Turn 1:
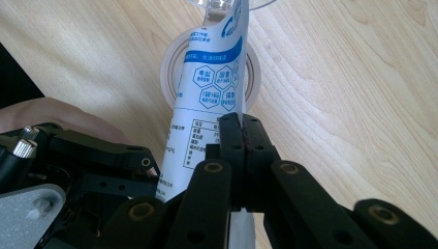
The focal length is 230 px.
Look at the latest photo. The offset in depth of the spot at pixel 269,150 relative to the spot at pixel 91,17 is -0.166 meters.
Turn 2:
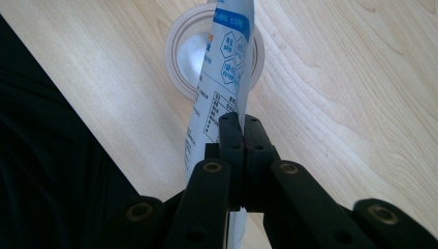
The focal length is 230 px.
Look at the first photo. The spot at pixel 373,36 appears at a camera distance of 0.277 meters.
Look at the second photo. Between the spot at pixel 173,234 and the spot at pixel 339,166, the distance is 0.285 meters.
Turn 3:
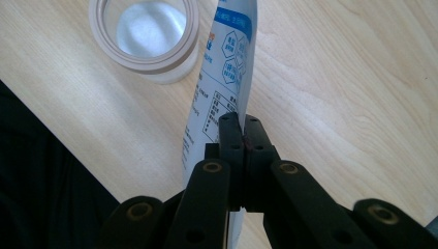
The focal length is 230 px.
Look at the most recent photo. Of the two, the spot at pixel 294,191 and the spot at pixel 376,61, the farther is the spot at pixel 376,61.
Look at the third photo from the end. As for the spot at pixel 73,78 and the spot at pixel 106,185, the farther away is the spot at pixel 73,78.
